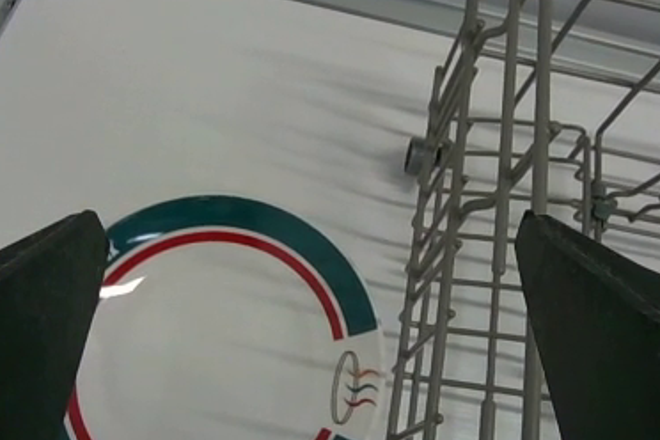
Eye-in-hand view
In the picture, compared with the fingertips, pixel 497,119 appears higher.
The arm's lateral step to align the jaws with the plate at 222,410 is 6 cm to the left.
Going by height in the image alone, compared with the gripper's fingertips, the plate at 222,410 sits lower.
